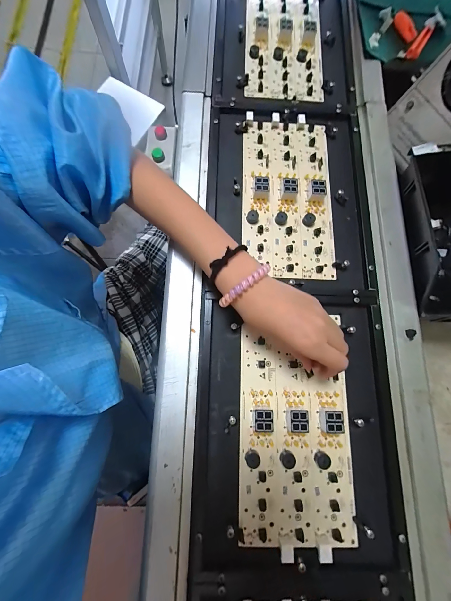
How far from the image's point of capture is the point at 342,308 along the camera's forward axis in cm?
32.2

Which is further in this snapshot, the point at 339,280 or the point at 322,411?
the point at 339,280

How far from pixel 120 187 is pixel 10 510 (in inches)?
11.77

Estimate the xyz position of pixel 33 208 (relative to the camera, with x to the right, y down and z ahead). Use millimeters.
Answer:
(-177, -85, 221)

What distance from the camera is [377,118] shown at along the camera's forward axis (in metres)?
0.39

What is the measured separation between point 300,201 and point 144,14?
3.978 feet

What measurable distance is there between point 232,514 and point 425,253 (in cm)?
39.6

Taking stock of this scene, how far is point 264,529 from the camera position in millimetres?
262

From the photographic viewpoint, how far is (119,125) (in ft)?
0.83

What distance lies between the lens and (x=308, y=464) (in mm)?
282

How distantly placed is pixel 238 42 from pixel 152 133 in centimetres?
24.9

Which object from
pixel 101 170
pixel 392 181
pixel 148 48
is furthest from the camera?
pixel 148 48

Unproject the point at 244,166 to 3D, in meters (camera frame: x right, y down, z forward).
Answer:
(0.030, -0.205, 0.366)

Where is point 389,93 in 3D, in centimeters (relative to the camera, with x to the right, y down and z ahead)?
(28.3, -35.8, 41.4)

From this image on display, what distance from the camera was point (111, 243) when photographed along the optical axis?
1.19m

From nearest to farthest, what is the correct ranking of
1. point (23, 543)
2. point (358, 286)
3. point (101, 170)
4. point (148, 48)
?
point (23, 543), point (101, 170), point (358, 286), point (148, 48)

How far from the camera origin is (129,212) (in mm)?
1202

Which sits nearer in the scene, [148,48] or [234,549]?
[234,549]

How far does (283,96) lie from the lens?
39.7 cm

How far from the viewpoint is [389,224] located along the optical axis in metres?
0.34

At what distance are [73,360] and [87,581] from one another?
68.8 cm

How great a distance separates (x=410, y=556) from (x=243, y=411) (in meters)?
0.23

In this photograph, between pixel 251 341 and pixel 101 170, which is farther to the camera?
pixel 251 341
